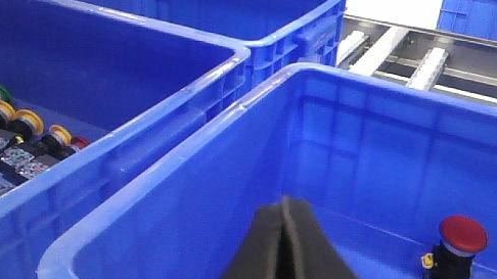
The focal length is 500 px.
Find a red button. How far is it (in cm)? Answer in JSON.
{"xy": [461, 232], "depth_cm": 41.4}
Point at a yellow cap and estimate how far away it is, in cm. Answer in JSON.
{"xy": [29, 114], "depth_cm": 60.8}
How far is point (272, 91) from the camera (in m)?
0.437
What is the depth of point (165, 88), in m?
0.570
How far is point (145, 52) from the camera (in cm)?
56.1
